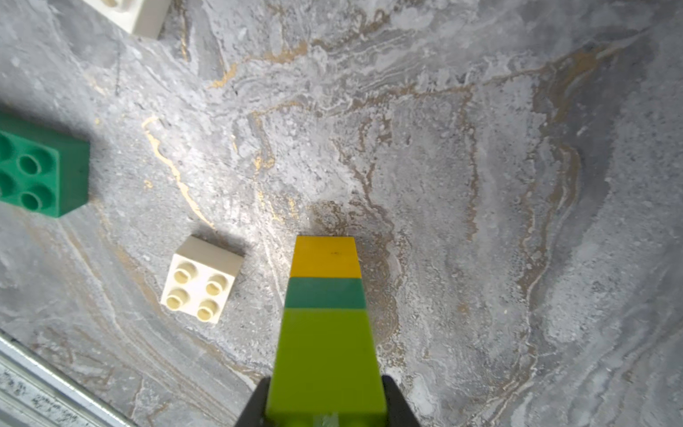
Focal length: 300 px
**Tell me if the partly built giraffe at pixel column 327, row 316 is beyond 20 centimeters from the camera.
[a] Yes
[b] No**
[b] No

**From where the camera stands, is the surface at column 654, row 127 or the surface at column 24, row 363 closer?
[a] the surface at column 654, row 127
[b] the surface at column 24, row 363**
[a] the surface at column 654, row 127

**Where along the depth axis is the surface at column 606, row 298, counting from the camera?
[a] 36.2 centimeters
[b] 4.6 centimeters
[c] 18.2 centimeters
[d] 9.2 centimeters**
[c] 18.2 centimeters

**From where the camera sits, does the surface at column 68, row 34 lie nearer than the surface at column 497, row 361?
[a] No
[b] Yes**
[b] Yes

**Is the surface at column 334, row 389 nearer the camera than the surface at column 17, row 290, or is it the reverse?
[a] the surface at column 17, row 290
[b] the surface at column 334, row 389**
[b] the surface at column 334, row 389

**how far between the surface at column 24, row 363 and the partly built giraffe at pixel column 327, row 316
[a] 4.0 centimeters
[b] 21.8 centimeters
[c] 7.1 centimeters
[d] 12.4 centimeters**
[b] 21.8 centimeters

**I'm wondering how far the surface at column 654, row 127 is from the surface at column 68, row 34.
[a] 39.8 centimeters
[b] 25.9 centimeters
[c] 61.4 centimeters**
[b] 25.9 centimeters

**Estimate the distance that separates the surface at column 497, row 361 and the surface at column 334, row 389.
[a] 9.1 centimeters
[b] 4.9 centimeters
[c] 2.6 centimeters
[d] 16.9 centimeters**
[d] 16.9 centimeters

